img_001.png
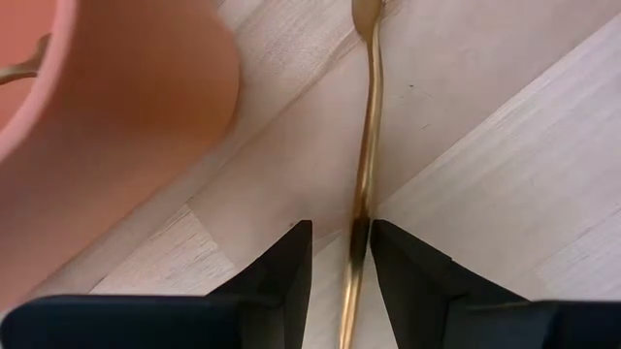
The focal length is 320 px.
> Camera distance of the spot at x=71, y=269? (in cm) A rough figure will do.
13
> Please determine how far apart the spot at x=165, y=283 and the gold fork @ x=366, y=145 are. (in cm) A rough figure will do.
9
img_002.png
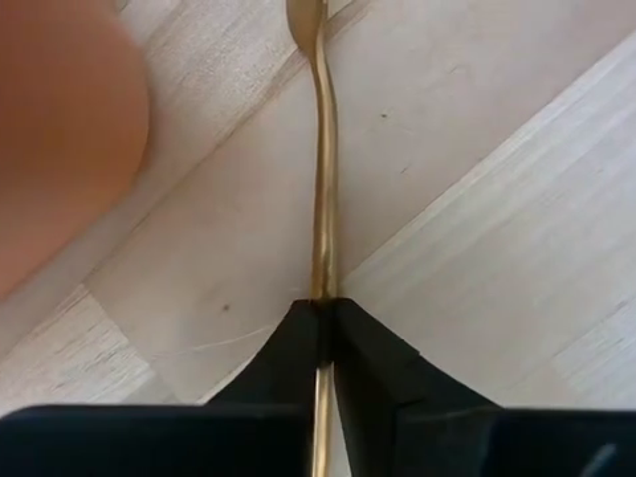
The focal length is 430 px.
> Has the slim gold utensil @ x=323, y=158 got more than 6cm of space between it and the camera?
Yep.
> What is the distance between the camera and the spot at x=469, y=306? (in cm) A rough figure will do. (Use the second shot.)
10
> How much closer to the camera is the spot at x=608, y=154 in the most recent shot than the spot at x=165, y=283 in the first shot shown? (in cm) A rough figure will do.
3
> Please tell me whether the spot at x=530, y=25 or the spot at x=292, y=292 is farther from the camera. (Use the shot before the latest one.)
spot at x=530, y=25
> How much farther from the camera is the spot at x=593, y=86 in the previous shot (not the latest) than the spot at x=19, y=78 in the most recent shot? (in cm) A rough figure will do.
3
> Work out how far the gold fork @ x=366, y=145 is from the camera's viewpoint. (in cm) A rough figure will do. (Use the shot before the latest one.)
10
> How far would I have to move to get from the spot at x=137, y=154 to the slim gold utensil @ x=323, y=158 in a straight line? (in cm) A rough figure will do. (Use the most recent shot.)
5
